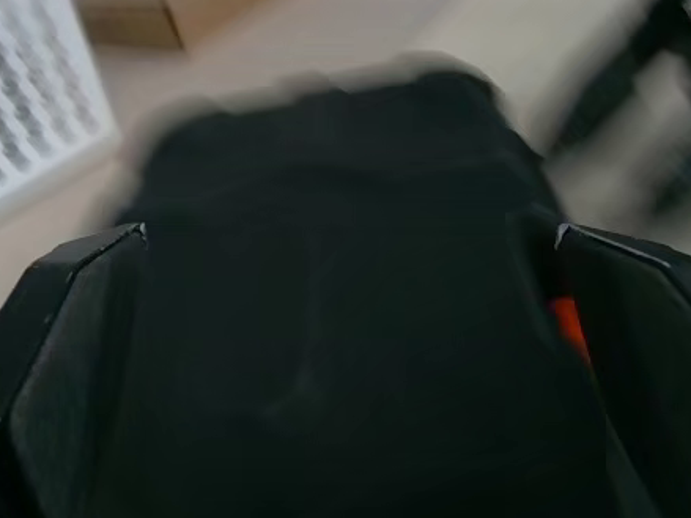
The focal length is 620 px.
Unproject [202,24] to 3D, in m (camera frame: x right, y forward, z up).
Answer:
(-0.111, 0.468, 0.184)

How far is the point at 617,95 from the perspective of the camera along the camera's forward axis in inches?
8.32

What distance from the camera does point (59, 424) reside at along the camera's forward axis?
6.6cm

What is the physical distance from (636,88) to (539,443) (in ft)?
0.56

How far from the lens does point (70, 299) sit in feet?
0.23

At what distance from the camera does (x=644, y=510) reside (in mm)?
81

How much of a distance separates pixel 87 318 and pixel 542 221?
80 millimetres

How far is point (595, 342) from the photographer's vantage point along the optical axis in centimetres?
9.4

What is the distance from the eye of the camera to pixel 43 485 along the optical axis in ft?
0.21

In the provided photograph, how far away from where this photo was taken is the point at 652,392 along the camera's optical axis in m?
0.08

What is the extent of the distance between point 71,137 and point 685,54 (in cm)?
28.6

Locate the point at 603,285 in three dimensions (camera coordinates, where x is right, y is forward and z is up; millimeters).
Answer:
(36, 90, -4)

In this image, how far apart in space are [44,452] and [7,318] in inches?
0.59

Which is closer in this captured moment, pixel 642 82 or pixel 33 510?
pixel 33 510

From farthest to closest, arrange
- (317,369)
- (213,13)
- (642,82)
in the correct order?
(213,13)
(642,82)
(317,369)

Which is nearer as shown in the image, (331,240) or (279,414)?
(279,414)

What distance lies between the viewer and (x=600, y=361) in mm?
92

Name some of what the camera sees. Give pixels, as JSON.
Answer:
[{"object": "case", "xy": [336, 309]}]
